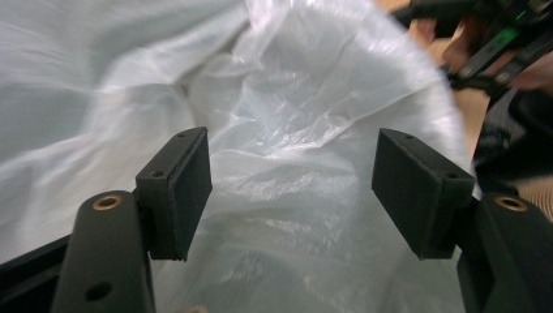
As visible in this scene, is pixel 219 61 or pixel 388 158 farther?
pixel 219 61

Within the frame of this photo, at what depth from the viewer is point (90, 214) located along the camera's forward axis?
6.8cm

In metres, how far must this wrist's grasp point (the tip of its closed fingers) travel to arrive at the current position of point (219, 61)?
0.232

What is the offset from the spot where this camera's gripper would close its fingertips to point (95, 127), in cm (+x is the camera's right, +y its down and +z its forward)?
(-18.0, -2.4, 16.5)

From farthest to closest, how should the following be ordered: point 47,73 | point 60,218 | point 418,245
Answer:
1. point 47,73
2. point 60,218
3. point 418,245

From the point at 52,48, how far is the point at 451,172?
0.372 m

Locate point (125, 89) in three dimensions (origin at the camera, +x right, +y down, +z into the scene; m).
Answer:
(-0.153, -0.068, 0.285)

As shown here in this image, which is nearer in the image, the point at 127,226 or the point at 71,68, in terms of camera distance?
the point at 127,226

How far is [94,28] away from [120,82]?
7.5 centimetres

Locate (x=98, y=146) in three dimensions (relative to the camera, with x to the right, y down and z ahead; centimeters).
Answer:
(-16.8, -0.9, 26.5)

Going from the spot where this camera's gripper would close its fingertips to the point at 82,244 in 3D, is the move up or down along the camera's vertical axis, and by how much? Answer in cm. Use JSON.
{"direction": "down", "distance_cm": 2.3}

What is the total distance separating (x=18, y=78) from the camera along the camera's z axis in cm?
28.0

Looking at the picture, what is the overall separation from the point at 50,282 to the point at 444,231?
3.95 inches

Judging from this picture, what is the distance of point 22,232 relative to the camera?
244 mm

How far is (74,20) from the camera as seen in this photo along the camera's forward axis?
0.996 ft

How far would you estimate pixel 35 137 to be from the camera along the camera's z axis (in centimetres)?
26.8

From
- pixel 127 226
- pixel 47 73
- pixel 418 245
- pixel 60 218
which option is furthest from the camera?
pixel 47 73

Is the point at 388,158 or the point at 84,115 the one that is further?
the point at 84,115

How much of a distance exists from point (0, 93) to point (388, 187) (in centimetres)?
36.0

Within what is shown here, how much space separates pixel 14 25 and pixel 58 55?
54mm

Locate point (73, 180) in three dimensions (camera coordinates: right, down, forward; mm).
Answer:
(-187, 22, 259)

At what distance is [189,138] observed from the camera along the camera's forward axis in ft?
0.322

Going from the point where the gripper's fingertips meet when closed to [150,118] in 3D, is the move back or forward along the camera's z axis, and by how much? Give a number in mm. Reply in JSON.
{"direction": "forward", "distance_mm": 175}

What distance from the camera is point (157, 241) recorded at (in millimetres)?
79

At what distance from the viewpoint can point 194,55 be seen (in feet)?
1.009

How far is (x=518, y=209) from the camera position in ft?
0.225

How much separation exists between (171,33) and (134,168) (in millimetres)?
159
